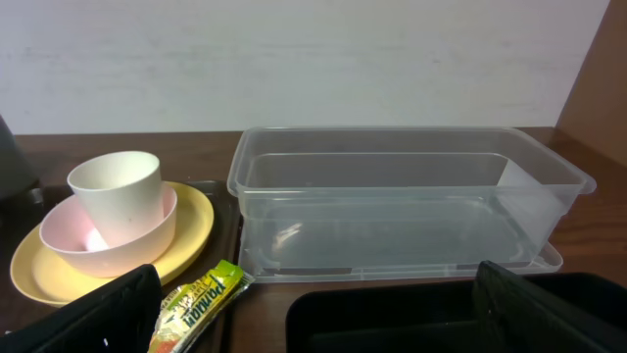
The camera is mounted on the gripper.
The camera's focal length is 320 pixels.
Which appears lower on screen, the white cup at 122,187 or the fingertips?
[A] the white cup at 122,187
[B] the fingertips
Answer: B
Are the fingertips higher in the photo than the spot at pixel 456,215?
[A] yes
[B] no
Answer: B
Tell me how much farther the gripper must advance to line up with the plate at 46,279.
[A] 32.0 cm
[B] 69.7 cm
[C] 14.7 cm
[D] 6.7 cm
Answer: C
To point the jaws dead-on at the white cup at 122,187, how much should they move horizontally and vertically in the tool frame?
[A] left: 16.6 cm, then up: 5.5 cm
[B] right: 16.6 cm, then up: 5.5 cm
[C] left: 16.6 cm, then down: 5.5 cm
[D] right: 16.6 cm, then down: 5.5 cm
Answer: C
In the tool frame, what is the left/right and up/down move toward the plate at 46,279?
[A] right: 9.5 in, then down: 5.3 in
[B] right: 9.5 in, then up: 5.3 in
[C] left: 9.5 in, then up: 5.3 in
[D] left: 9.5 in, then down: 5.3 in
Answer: D
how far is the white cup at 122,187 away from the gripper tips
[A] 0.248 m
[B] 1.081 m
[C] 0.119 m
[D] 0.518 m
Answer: A
